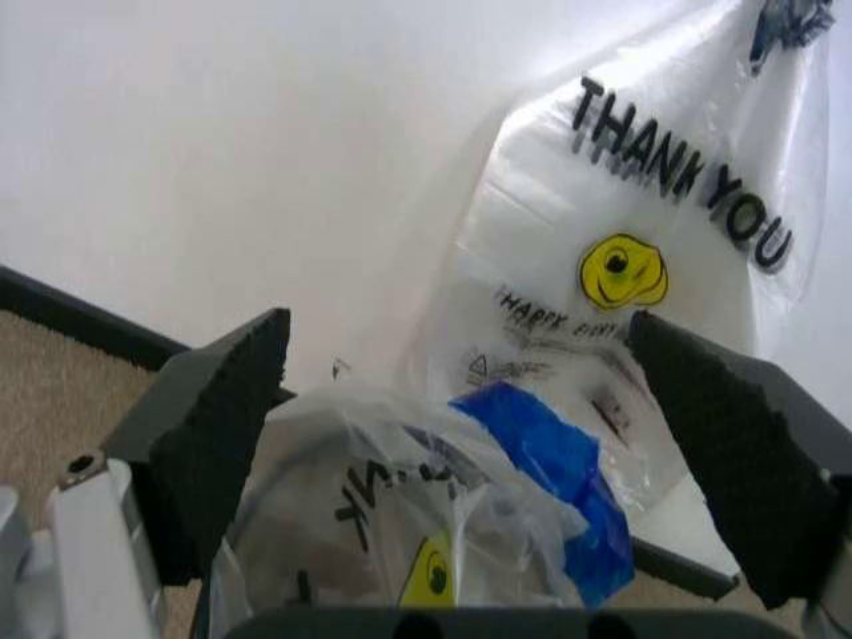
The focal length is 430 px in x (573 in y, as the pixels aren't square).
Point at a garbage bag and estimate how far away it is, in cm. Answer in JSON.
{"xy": [640, 265], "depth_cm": 39.0}
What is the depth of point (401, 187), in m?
0.394
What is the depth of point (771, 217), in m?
0.344
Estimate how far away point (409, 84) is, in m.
0.355
